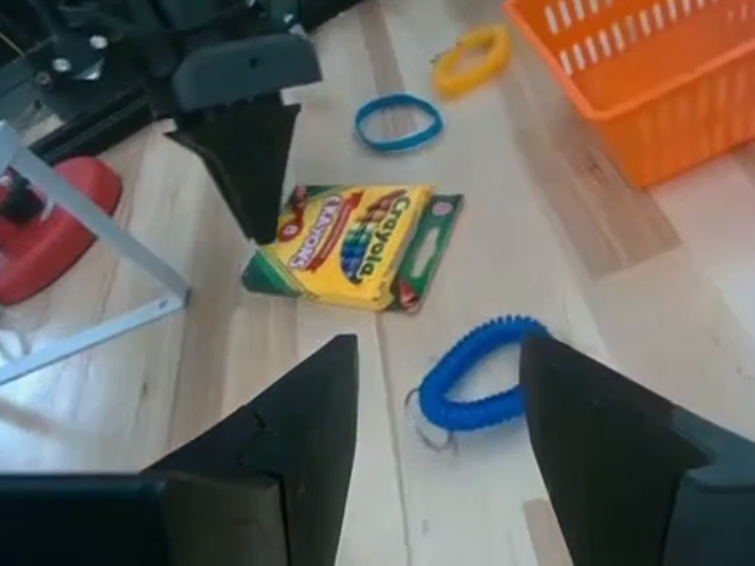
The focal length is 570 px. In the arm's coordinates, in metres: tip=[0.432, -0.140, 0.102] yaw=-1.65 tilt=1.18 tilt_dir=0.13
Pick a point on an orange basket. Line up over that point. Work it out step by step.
Orange basket: at (701, 35)
Going straight down, the gripper lands at: (583, 533)
Offset right in the picture ≈ 0.115 m
Offset up in the picture ≈ 0.211 m
Picture right, in the arm's axes = (cos(yaw), sin(yaw)) = (cos(-1.65), sin(-1.65)) = (-0.079, -0.997)
Picture up, in the arm's axes = (-sin(yaw), cos(yaw)) = (0.997, -0.079)
Move = offset right · picture right + offset up · picture up = 0.115 · (-0.079, -0.997) + 0.211 · (0.997, -0.079) = (0.201, -0.131) m
Goal = tip + move = (0.432, -0.140) + (0.201, -0.131) = (0.633, -0.271) m
Distance to move = √(0.201² + (-0.131)²) = 0.240 m
Already lined up (within 0.02 m)? 0.240 ≥ 0.02, so no
